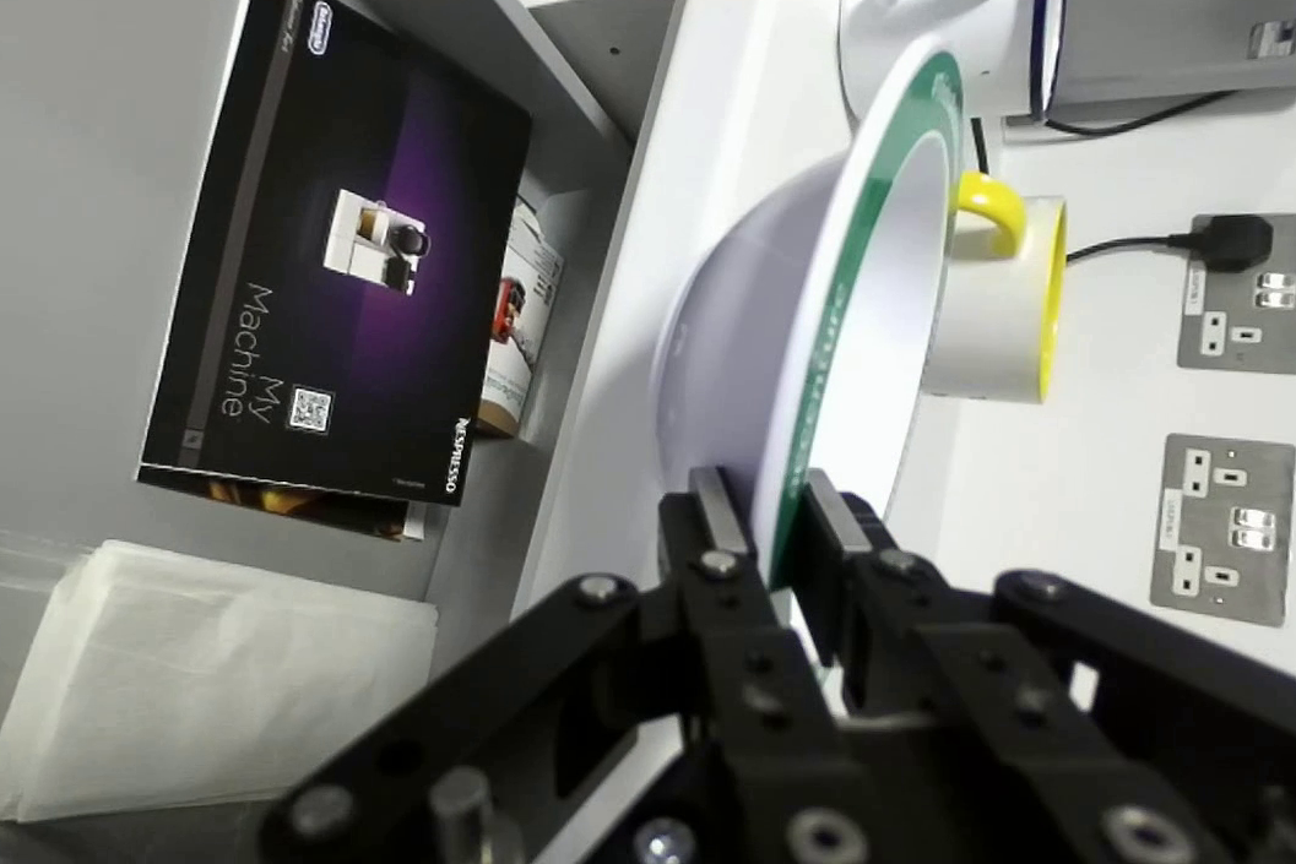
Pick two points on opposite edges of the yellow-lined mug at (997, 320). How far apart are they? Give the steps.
Physical size ≈ 7.7 cm
Edge pixels: (983, 398), (1021, 197)
Apparent size = √((1021 − 983)² + (398 − 197)²) = 205 px
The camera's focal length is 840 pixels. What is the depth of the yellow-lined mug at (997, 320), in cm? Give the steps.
Depth = focal length × physical size ÷ apparent size = 840 × 7.7 ÷ 205 = 31.6 cm
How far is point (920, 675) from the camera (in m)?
0.102
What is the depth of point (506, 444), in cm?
47.7
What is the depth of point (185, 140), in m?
0.324
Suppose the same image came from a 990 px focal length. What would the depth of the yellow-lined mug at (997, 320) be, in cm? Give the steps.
Depth = focal length × physical size ÷ apparent size = 990 × 7.7 ÷ 205 = 37.2 cm
